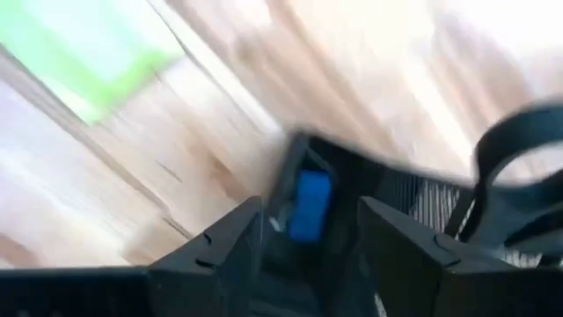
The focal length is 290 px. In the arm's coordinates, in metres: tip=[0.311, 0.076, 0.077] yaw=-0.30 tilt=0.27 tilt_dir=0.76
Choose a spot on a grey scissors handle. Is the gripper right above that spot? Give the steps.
Grey scissors handle: at (519, 167)
Where the gripper would land: (287, 173)
Gap right in the image: about 0.197 m
Gap up in the image: about -0.003 m
Image right, in the arm's axes = (cos(yaw), sin(yaw)) = (cos(-0.30), sin(-0.30)) = (0.955, -0.296)
Image up, in the arm's axes = (-sin(yaw), cos(yaw)) = (0.296, 0.955)
Move = gap right * image right + gap up * image up = 0.197 * (0.955, -0.296) + (-0.003) * (0.296, 0.955) = (0.187, -0.061) m
Goal = tip + move = (0.311, 0.076) + (0.187, -0.061) = (0.498, 0.015) m
Length of the move = sqrt(0.187^2 + (-0.061)^2) = 0.197 m
Lined up (within 0.02 m)? 0.197 >= 0.02, so no
